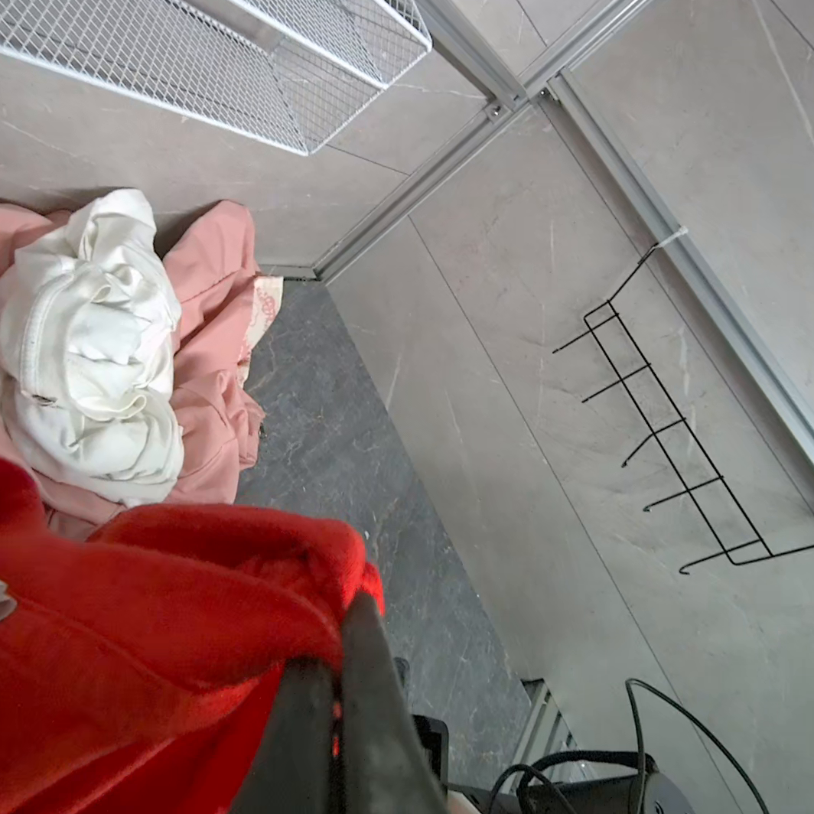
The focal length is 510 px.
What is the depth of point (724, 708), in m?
0.66
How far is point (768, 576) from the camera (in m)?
0.63
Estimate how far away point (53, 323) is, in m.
0.36
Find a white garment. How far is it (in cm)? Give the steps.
Location: (83, 312)
Edge pixels: (78, 210), (82, 487)
Apparent span = sqrt((82 - 78)^2 + (487 - 210)^2) = 277 px
Real span ≈ 22.2 cm
Depth = focal length * real span / apparent span = 510 * 22.2 / 277 = 40.9 cm
